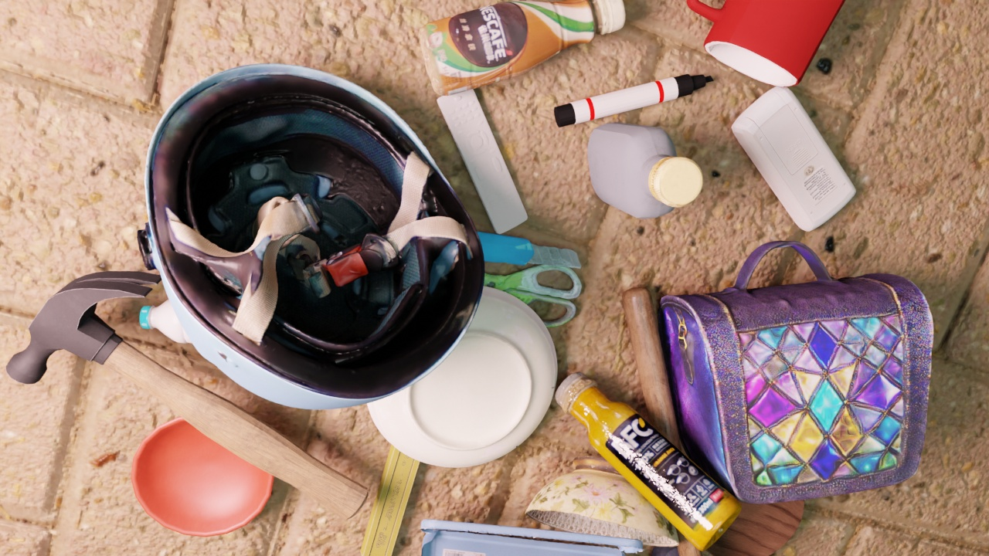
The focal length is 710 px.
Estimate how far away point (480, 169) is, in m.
0.618
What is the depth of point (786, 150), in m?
0.646
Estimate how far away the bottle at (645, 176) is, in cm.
57.1
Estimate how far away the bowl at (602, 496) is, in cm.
68.3
